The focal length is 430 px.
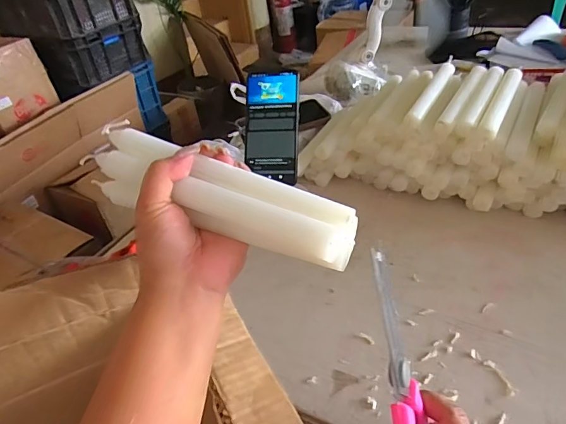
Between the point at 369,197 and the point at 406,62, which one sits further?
the point at 406,62

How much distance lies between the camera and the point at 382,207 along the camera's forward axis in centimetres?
65.0

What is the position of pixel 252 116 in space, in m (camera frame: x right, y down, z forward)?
(-0.044, -0.137, 0.611)

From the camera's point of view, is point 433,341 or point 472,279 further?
point 472,279

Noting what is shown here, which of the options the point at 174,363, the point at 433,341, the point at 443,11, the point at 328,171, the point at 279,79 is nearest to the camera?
the point at 174,363

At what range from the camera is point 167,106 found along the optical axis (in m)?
2.361

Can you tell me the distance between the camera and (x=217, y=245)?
0.299 metres

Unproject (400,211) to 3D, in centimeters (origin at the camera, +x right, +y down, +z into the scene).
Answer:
(17.4, -0.1, 63.7)

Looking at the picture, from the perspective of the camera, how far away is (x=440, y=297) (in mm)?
481

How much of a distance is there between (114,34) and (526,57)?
1.569m

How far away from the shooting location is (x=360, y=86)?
0.903 m

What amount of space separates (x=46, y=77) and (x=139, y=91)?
37.2cm

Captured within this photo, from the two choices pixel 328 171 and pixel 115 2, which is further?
pixel 115 2

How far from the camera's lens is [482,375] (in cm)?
40.7

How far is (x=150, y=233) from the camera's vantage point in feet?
0.916

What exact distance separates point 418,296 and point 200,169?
305 millimetres

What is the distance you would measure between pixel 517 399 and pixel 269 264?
0.972ft

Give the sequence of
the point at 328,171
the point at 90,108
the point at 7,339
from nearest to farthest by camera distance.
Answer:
the point at 7,339 → the point at 328,171 → the point at 90,108

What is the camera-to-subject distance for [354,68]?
90.8 centimetres

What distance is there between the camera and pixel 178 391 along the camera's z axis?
0.847ft

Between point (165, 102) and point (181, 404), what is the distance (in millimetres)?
2329

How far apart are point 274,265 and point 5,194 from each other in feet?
4.192

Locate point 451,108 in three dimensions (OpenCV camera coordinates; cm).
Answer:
(22.0, -13.5, 55.7)
